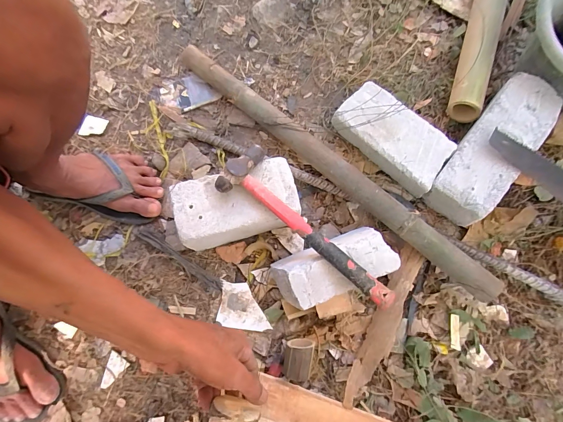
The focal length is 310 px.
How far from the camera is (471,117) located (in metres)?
0.584

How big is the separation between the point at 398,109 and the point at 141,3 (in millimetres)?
615

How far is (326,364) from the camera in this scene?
531mm

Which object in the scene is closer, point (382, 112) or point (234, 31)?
point (382, 112)

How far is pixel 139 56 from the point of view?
656 millimetres

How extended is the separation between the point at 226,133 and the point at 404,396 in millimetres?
575

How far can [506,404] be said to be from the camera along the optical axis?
0.509 meters

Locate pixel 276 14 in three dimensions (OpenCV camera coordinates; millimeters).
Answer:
(-10, -425, 662)

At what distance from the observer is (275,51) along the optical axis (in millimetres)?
654

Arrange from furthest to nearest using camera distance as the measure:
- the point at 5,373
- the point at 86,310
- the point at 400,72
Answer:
the point at 400,72 → the point at 5,373 → the point at 86,310

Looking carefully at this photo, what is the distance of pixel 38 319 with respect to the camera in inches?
20.86

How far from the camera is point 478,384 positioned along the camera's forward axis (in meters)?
0.518

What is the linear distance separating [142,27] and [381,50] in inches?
20.37

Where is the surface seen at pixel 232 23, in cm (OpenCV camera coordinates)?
(-10.4, -40.2, 65.6)

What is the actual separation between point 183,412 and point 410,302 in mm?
427

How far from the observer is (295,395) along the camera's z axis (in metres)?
0.442

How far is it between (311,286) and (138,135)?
451 millimetres

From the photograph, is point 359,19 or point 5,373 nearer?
point 5,373

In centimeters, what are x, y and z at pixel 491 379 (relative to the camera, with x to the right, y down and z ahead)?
(36.1, 28.9, 52.6)

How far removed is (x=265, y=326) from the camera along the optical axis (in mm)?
524

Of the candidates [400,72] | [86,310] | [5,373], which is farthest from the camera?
[400,72]

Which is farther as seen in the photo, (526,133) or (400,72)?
(400,72)

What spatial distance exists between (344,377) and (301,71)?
59.6 centimetres
